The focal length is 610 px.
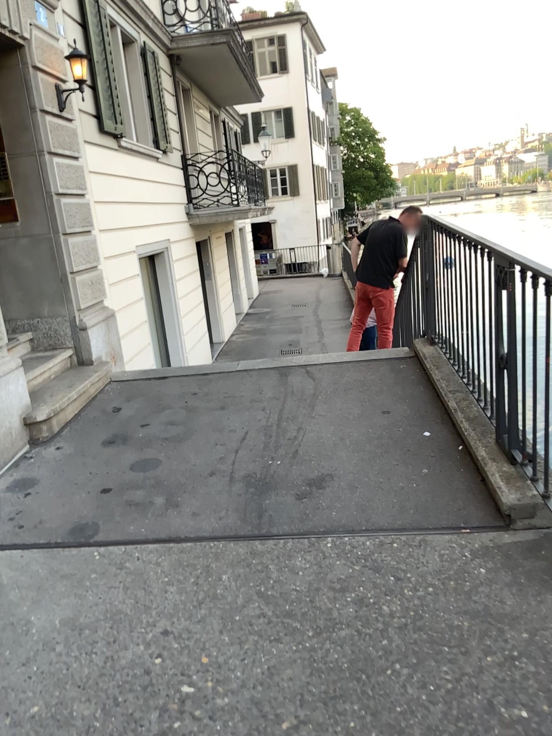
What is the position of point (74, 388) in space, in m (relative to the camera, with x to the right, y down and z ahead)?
(-1.54, 0.17, 4.64)

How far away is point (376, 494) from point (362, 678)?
1206 millimetres

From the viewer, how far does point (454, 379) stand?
3.92 m

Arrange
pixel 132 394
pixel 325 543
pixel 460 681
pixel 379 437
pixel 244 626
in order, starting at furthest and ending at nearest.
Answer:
1. pixel 132 394
2. pixel 379 437
3. pixel 325 543
4. pixel 244 626
5. pixel 460 681

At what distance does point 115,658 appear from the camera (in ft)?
6.87

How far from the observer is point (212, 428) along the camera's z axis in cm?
400

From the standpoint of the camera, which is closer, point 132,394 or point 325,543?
point 325,543

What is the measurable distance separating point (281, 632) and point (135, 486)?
146 cm

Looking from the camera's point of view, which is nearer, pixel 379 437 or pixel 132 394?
pixel 379 437

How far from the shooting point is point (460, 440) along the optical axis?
357 cm

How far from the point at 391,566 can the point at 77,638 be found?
1225mm

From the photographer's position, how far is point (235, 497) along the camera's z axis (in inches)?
124

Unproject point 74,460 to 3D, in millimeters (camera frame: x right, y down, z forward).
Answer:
(-1245, 580, 3762)

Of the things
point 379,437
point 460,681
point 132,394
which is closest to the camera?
point 460,681

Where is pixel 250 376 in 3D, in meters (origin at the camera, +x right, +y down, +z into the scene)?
(-0.22, 0.09, 4.94)

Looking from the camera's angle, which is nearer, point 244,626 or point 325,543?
point 244,626

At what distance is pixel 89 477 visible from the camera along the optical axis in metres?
3.50

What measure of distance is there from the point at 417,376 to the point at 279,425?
1.29m

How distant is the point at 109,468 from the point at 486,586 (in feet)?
7.20

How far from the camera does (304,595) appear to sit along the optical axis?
2342 millimetres

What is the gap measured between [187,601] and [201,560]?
10.7 inches

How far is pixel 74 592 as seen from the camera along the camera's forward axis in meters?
2.48

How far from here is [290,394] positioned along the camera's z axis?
4.46 m
